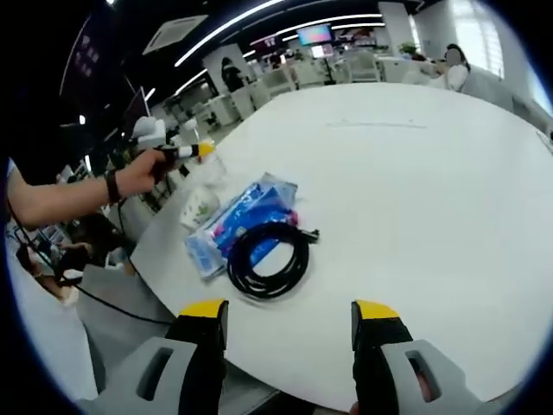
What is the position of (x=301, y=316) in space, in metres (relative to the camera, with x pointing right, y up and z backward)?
(0.020, -0.116, -0.188)

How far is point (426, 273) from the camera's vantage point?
160 mm

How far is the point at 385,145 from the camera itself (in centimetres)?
33.0

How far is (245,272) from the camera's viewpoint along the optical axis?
235 millimetres

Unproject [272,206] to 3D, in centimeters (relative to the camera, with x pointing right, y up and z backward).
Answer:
(-1.8, 1.4, -28.0)

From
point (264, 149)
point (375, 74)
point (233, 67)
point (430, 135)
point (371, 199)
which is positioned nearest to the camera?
point (371, 199)

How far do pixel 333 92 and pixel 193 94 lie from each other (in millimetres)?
4980

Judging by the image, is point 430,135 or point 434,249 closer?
point 434,249

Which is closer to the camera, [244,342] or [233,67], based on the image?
[244,342]

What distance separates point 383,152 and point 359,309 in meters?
0.336

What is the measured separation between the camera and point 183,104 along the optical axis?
152.01 inches

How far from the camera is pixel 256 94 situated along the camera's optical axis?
2915 millimetres

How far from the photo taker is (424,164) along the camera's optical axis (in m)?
0.261

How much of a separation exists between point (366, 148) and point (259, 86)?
10.437ft

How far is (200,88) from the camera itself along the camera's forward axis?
3.766 metres

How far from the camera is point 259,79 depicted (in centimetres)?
239.0

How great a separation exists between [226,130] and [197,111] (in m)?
1.429

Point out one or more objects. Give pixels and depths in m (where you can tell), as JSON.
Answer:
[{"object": "coiled black cable", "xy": [265, 262]}, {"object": "glossy blue wipes packet", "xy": [238, 220], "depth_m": 0.273}]
